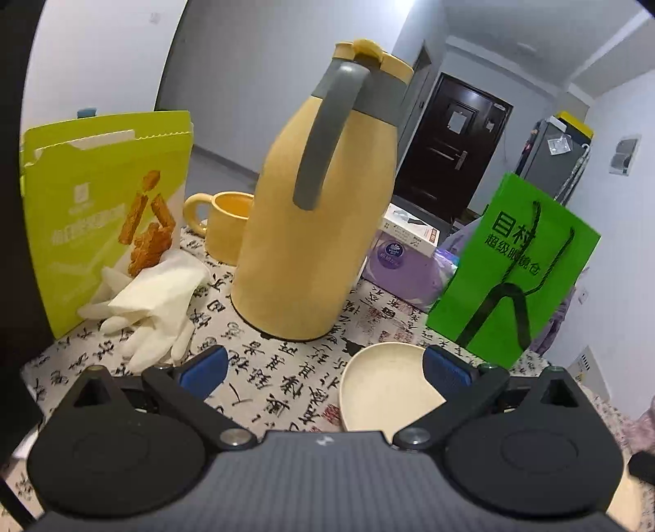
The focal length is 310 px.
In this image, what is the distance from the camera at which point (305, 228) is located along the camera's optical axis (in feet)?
0.907

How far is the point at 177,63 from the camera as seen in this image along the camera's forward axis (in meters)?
2.935

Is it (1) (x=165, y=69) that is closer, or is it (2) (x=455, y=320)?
(2) (x=455, y=320)

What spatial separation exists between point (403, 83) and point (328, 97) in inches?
4.24

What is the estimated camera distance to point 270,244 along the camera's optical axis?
0.972 ft

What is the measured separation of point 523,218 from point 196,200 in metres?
0.482

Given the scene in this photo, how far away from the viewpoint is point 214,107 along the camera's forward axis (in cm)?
294.5

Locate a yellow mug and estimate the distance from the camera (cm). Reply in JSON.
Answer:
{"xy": [225, 225], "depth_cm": 40.0}

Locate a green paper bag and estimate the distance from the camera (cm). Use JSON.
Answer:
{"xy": [511, 269], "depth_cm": 38.9}

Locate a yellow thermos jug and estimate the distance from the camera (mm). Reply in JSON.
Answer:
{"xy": [315, 245], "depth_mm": 286}

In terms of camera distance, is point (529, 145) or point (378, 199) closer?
point (378, 199)

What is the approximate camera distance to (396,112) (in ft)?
0.862

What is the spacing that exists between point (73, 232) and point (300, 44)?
3.015 m

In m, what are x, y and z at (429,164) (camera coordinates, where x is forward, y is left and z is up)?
(4.405, -1.625, 1.695)

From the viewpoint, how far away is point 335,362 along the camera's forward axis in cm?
34.5

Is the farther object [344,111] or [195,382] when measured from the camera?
[344,111]

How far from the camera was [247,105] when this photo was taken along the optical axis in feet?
9.094

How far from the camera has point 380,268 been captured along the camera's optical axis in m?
0.505

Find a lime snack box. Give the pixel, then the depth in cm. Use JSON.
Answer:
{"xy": [102, 221], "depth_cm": 23.2}

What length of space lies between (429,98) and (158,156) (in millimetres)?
4873

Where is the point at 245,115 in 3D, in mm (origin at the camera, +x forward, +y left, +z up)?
(2831, 845, 1642)
